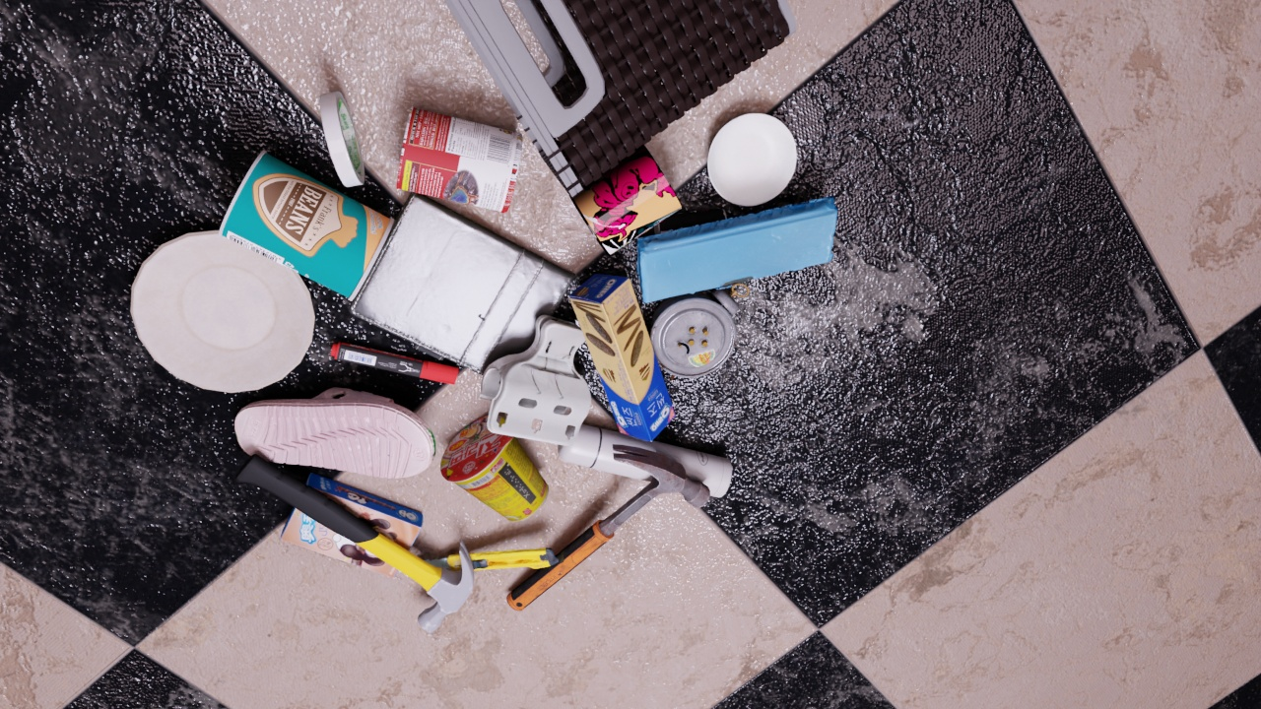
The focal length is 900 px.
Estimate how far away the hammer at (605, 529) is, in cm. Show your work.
Opposite edges: (507, 602), (707, 487)
Physical size across the view ≈ 29.6 cm
Size in the image = √((707 − 507)² + (602 − 487)²) = 231 px
Distance = focal length × physical size ÷ size in the image = 900 × 29.6 ÷ 231 = 115.3 cm
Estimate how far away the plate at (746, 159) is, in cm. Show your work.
Opposite edges: (751, 113), (751, 206)
Physical size across the view ≈ 10.6 cm
Size in the image = 206 − 113 = 93 px
Distance = focal length × physical size ÷ size in the image = 900 × 10.6 ÷ 93 = 102.6 cm
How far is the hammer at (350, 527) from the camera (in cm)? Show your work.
Opposite edges: (254, 455), (452, 612)
Physical size across the view ≈ 30.9 cm
Size in the image = √((452 − 254)² + (612 − 455)²) = 253 px
Distance = focal length × physical size ÷ size in the image = 900 × 30.9 ÷ 253 = 109.9 cm
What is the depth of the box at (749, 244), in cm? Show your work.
Opposite edges: (637, 272), (835, 227)
Physical size across the view ≈ 23.4 cm
Size in the image = √((835 − 637)² + (272 − 227)²) = 203 px
Distance = focal length × physical size ÷ size in the image = 900 × 23.4 ÷ 203 = 103.7 cm
